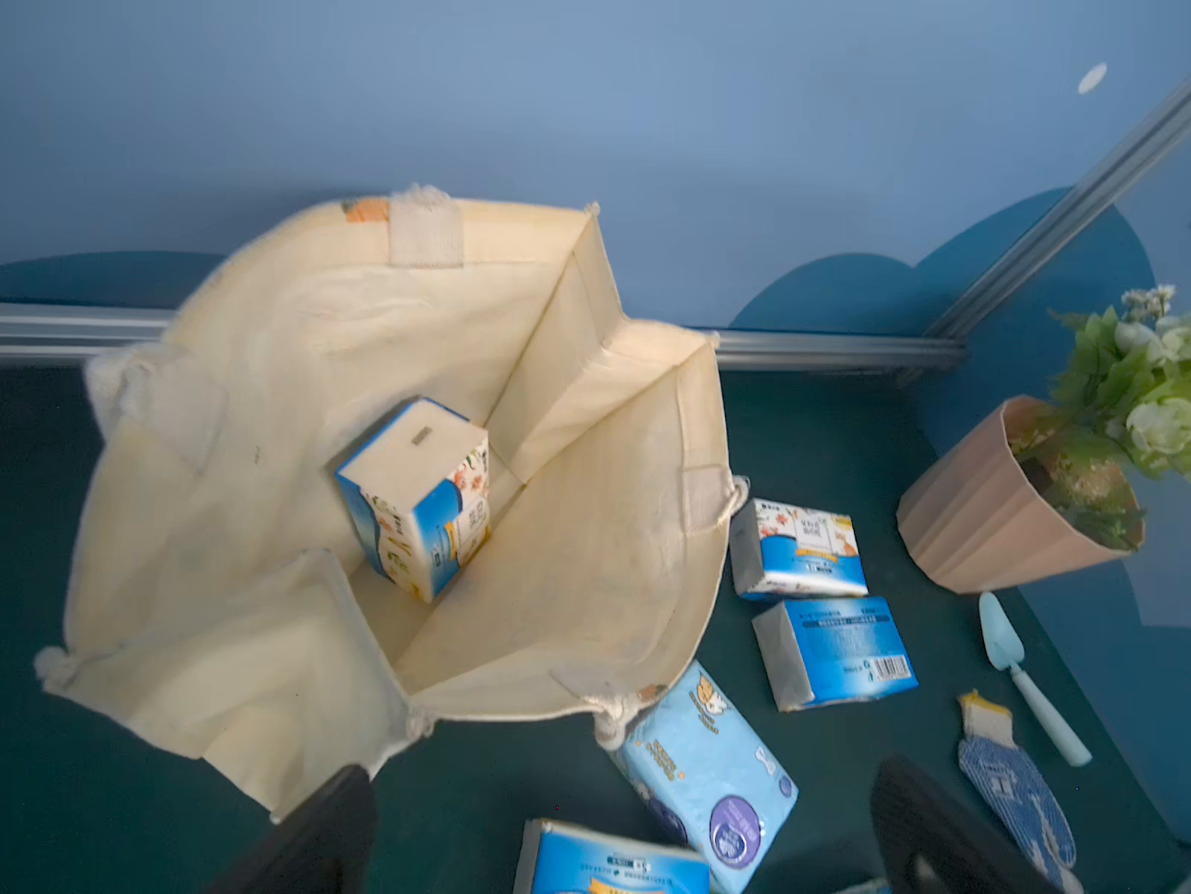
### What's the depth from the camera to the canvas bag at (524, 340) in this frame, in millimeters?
342 mm

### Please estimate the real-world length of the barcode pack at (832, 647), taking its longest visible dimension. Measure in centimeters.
14.2 cm

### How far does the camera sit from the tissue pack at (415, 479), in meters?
0.321 m

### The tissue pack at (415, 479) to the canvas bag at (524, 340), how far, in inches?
4.4 in

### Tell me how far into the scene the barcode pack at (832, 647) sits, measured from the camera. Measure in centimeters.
47.9 cm

